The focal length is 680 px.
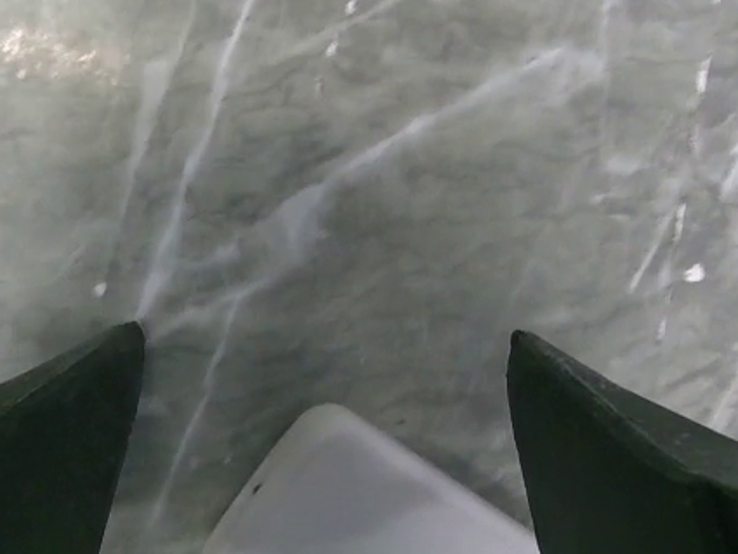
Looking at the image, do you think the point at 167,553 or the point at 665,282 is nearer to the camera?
the point at 167,553

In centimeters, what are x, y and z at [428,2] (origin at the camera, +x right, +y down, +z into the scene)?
(1.4, -6.5, 16.1)

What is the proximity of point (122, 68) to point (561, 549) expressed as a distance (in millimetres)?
125

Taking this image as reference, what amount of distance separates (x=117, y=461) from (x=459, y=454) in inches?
3.61

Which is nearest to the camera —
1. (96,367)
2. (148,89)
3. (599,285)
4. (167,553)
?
(96,367)

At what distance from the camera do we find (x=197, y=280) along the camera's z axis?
0.507 feet

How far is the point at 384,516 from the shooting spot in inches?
6.37

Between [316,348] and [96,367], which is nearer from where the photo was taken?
[96,367]

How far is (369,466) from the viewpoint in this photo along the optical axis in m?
0.158

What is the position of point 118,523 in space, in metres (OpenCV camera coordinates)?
(-0.059, 0.058, 0.159)

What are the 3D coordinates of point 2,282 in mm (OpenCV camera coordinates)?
(-78, 1, 141)

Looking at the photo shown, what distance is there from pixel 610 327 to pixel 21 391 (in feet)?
0.504

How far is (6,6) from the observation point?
132mm

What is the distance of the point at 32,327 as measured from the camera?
0.474 ft

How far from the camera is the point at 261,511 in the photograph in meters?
0.153

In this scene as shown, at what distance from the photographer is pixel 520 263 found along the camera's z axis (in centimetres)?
18.2

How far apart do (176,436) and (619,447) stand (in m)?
0.106

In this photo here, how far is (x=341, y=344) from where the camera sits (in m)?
0.169

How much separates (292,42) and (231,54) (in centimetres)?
1.4

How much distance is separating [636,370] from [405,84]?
10.9 centimetres

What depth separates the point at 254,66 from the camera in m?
0.150

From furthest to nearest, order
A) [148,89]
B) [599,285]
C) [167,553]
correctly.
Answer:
[599,285]
[167,553]
[148,89]
